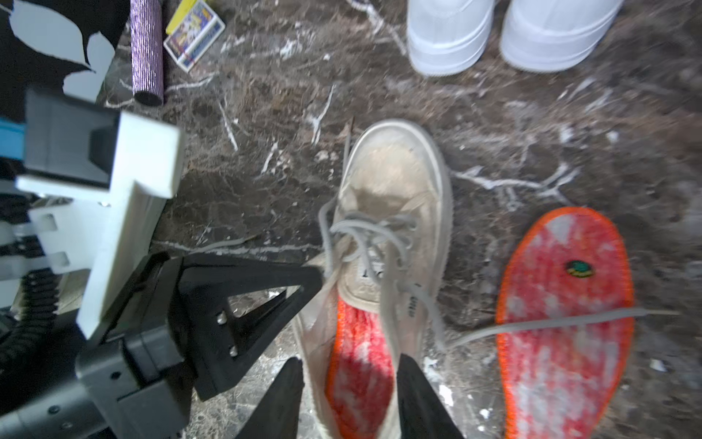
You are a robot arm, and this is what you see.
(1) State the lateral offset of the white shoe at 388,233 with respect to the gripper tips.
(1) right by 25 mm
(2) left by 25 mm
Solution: 1
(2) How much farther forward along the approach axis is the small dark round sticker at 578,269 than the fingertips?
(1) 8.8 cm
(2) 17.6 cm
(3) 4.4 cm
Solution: 1
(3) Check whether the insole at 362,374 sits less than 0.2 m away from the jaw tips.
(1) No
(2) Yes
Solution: 2
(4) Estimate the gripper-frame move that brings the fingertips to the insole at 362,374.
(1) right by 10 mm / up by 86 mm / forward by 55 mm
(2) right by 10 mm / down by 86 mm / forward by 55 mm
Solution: 2
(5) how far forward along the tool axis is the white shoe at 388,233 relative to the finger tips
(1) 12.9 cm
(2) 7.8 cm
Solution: 2
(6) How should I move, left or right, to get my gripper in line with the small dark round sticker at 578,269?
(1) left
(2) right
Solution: 2
